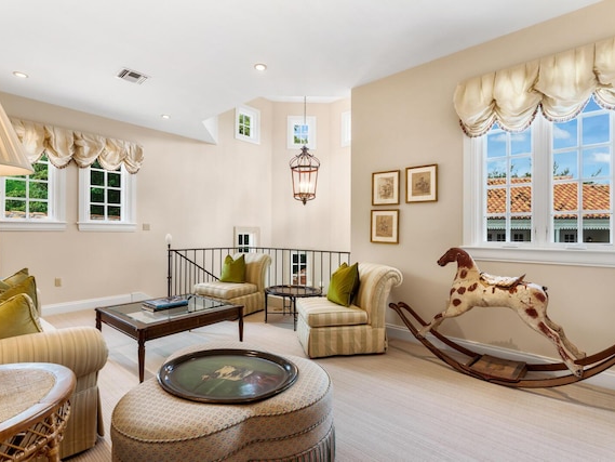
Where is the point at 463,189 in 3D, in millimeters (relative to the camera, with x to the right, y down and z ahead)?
(1510, -399, 3379)

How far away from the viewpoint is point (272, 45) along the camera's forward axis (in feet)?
10.7

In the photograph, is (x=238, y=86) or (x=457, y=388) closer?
(x=457, y=388)

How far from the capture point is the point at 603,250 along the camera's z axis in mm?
2713

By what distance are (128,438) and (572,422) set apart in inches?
101

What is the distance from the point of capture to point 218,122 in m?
6.68

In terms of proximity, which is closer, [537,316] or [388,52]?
[537,316]

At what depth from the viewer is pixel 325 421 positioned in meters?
1.66

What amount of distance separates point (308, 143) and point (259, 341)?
5.00 metres

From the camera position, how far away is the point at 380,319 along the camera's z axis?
3.34 meters

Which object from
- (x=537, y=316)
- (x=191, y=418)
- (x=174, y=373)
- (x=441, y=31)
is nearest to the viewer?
(x=191, y=418)

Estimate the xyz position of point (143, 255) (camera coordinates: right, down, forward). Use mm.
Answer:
(-2726, 412, 5667)

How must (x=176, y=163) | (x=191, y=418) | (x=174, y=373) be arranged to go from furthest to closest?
(x=176, y=163) > (x=174, y=373) > (x=191, y=418)

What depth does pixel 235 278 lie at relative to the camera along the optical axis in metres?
5.10

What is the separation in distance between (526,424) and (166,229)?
554cm

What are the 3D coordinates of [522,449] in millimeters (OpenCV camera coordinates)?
(1188, 1207, 1928)

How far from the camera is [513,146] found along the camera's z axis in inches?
126

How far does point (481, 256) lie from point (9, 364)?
3.46 meters

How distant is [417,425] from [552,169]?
7.80ft

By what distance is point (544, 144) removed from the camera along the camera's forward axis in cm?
301

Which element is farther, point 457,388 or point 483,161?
point 483,161

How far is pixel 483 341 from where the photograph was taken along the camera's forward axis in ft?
10.7

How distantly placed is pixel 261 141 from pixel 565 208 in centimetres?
590
